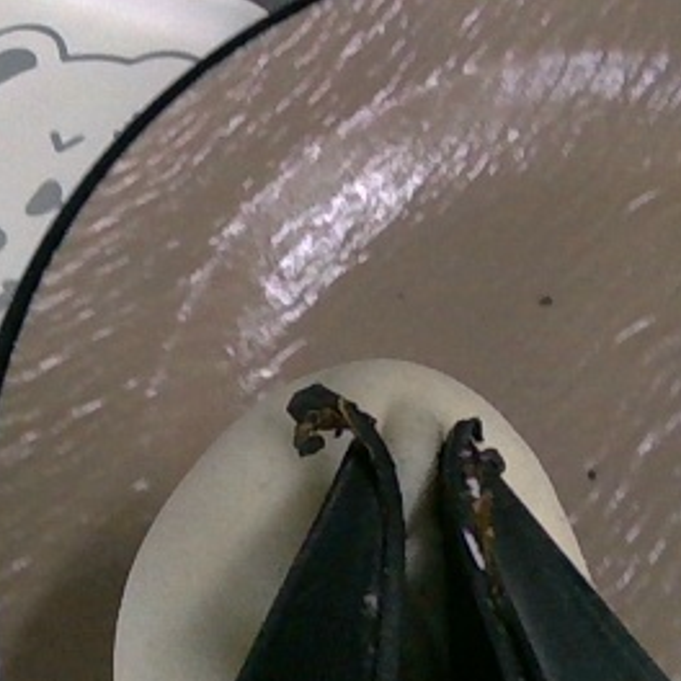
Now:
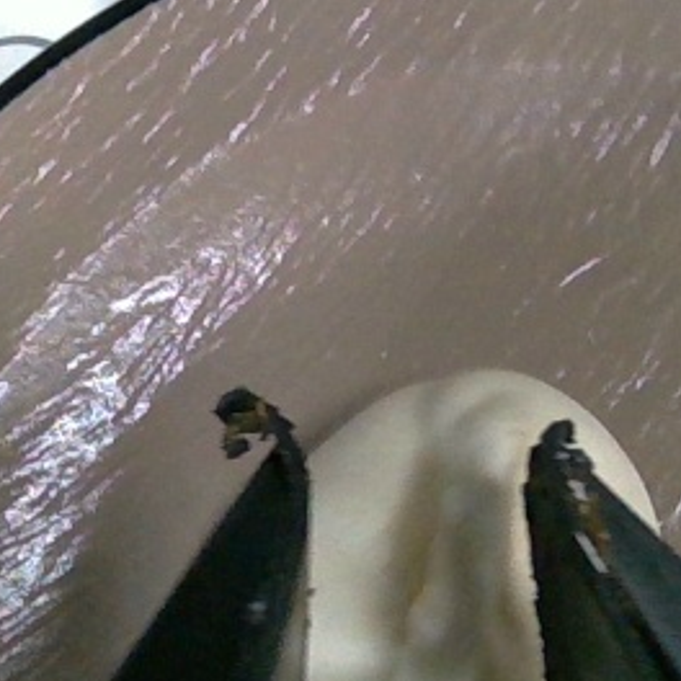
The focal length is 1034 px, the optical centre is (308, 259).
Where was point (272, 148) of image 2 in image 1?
[404, 113]
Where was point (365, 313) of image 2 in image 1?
[477, 232]
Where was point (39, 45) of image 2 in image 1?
[184, 58]
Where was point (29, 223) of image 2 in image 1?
[225, 161]
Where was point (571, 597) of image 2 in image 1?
on the gripper
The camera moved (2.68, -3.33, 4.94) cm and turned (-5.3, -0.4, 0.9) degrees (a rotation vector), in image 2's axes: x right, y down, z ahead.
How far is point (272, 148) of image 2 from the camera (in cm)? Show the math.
In image 1: (404, 113)
Lens distortion: small
With the camera's turn undone = (404, 113) rotated by (5.3, 0.4, -0.9) degrees = (410, 12)
Disparity in x = 410 − 272 = 138 px
Pixels from centre = 410 − 308 = 102 px
Depth = (focal length × move right − pixels from centre × move ahead) ÷ disparity = (1034 × 2.68 − 102 × 4.94) ÷ 138 = (2771.12 − 503.88) ÷ 138 = 2267.24 ÷ 138 = 16.4 cm
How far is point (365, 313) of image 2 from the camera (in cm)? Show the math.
In image 1: (477, 232)
Lens distortion: small
With the camera's turn undone = (477, 232) rotated by (5.3, 0.4, -0.9) degrees = (484, 133)
Disparity in y = 133 − 313 = -180 px
Pixels from centre = 133 − 259 = -126 px
Depth = (focal length × move down − pixels from centre × move ahead) ÷ disparity = (1034 × (-3.33) − (-126) × 4.94) ÷ (-180) = (-3443.22 − (-622.44)) ÷ (-180) = -2820.78 ÷ (-180) = 15.7 cm
